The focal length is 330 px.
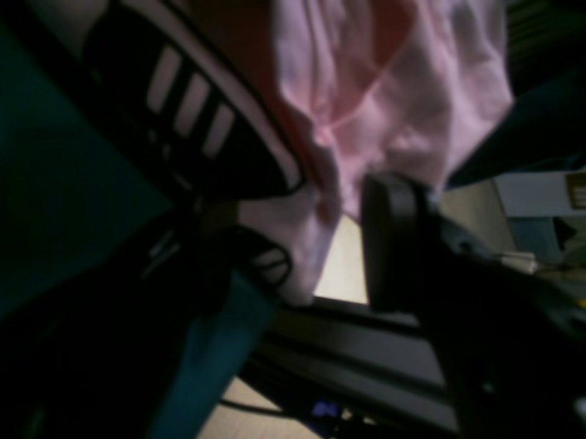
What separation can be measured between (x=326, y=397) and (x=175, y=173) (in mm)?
180

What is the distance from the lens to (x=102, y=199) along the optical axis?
10.4cm

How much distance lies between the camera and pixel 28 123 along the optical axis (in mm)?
93

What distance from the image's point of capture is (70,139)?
0.099 meters

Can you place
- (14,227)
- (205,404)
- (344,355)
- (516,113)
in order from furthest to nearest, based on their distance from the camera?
(516,113) → (344,355) → (205,404) → (14,227)

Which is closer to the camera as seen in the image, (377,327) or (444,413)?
(444,413)

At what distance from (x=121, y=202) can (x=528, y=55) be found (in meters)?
0.834

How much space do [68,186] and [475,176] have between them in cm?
92.2

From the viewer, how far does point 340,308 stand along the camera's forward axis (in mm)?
247

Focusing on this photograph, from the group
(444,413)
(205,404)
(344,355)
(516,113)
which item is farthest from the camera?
(516,113)

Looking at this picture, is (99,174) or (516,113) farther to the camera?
(516,113)

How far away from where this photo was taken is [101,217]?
104 millimetres

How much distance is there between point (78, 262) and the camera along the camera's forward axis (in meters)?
0.100

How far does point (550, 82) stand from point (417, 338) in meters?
0.747

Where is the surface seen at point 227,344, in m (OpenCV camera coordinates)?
(-0.026, 0.050, 0.133)

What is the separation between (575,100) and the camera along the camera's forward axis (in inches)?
24.59

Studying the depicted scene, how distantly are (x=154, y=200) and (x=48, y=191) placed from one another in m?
0.028

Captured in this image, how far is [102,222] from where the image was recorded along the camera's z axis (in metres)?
0.104

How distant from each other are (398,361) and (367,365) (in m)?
0.019

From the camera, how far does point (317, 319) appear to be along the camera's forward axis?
247 mm

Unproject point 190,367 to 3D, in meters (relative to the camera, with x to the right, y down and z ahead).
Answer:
(-0.037, 0.054, 0.123)

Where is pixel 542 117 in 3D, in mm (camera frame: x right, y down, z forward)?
(529, -215, 672)

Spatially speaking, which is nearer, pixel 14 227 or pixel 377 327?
pixel 14 227
